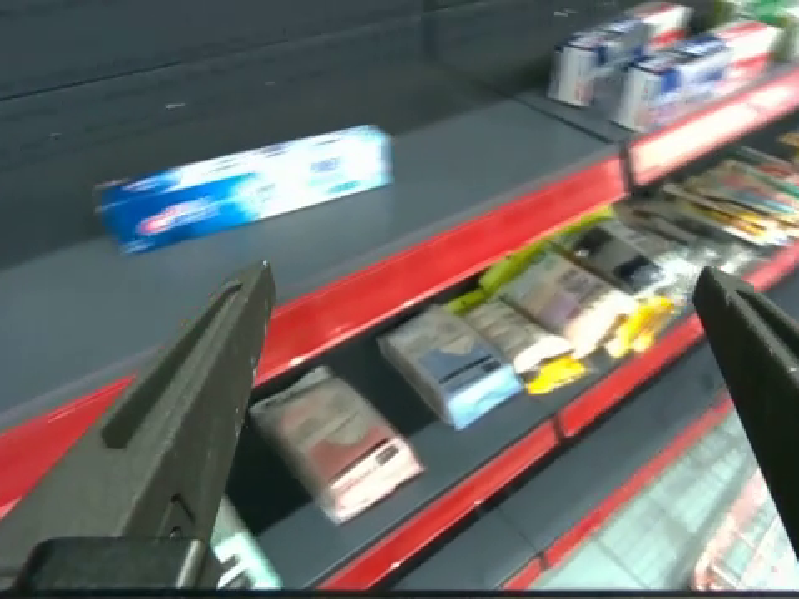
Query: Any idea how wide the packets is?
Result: 130 mm
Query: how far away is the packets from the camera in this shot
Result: 820 mm
